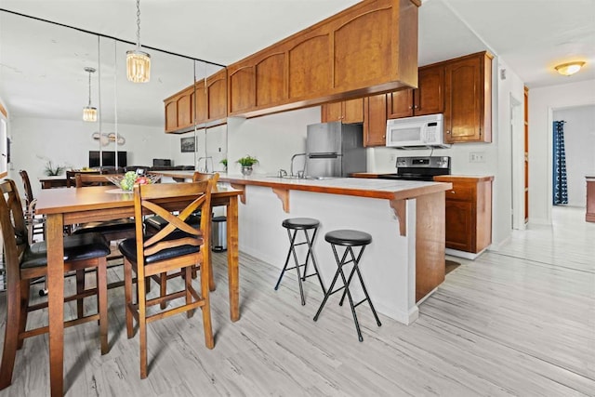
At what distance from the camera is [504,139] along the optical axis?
162 inches

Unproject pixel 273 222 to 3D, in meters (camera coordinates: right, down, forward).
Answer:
(-0.24, 0.25, 3.27)

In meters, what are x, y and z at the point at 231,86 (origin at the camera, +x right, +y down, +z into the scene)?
(-0.87, -1.49, 4.23)

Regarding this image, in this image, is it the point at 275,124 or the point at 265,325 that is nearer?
the point at 265,325

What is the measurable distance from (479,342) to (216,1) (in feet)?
10.1

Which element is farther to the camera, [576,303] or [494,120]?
[494,120]

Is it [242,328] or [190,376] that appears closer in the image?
[190,376]

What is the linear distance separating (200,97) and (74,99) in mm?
1565

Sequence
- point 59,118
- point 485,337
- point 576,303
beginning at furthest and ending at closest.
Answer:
point 59,118
point 576,303
point 485,337

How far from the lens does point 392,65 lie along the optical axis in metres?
2.40

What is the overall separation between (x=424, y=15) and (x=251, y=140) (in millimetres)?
2738

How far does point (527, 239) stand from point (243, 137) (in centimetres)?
430

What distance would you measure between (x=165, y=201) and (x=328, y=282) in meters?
1.49

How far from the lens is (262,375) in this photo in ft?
5.22

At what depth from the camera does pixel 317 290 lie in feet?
8.65

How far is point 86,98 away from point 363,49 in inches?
130

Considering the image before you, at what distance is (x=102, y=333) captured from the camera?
172 centimetres

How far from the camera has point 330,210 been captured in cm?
263

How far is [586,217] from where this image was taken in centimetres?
587

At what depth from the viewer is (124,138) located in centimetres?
378

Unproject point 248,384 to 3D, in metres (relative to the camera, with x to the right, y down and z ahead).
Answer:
(-0.23, 0.88, 1.52)

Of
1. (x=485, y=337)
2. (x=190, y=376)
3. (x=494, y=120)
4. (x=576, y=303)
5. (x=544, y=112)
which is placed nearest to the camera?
(x=190, y=376)

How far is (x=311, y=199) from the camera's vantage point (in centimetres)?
280
